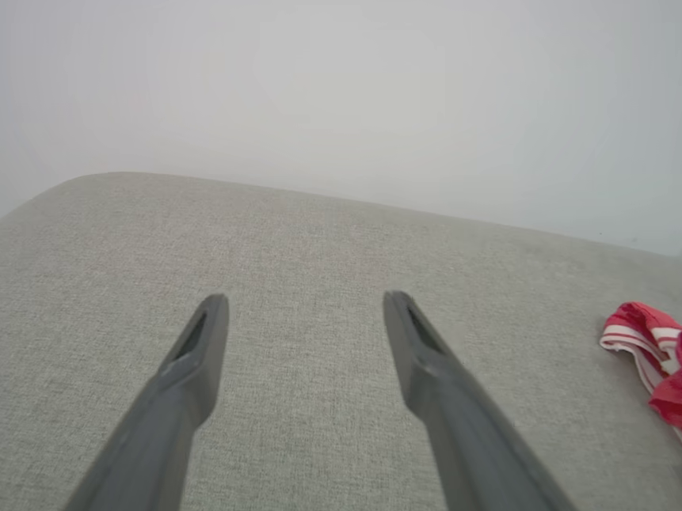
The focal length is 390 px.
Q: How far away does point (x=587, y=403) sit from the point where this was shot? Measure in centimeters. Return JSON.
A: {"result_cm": 26.4}
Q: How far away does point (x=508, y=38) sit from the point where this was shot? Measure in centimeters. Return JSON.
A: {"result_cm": 56.2}
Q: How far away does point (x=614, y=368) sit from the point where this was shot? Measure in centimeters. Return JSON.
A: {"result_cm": 29.3}
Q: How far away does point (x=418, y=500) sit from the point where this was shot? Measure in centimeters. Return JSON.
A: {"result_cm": 20.0}
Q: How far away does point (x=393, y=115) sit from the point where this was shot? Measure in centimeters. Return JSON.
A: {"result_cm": 61.6}
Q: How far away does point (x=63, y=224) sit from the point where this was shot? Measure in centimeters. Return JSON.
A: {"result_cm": 35.2}
